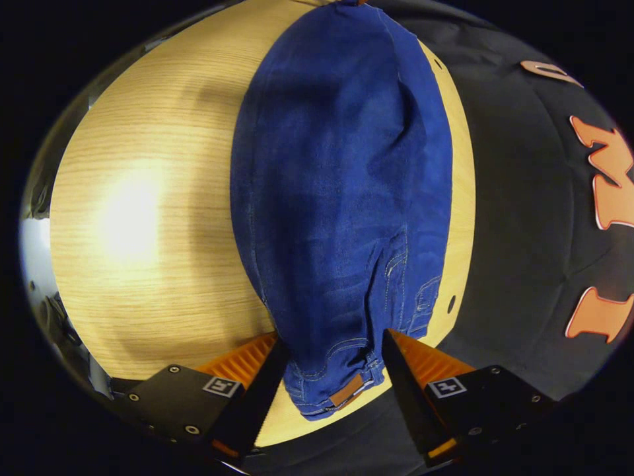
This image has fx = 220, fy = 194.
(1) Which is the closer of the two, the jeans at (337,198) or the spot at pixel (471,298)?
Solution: the jeans at (337,198)
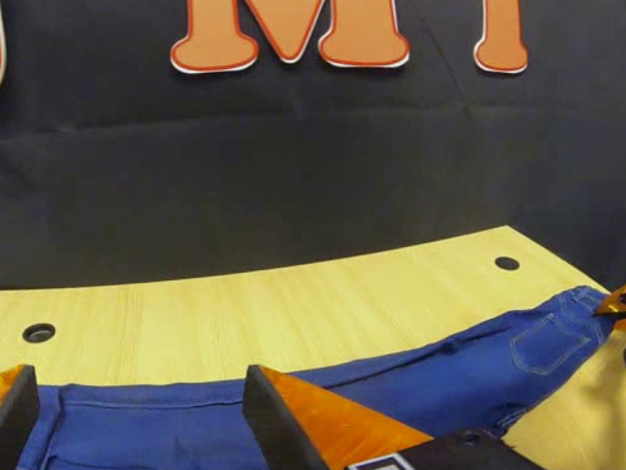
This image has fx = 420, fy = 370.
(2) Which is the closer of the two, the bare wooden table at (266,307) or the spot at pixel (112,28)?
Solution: the spot at pixel (112,28)
